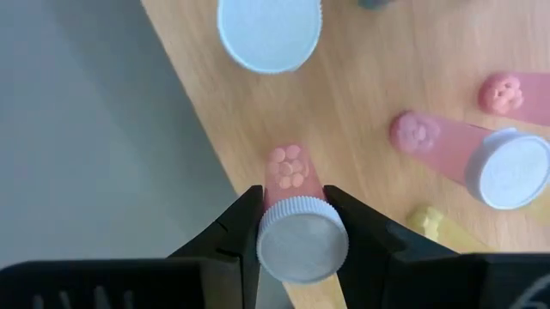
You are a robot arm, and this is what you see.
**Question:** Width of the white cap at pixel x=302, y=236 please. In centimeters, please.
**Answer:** 2.5 centimeters.

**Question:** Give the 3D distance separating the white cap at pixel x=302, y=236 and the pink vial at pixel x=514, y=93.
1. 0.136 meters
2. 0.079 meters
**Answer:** 1

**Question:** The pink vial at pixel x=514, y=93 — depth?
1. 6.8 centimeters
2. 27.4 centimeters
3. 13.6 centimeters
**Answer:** 3

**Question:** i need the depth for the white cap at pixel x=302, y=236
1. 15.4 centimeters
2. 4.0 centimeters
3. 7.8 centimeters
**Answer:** 3

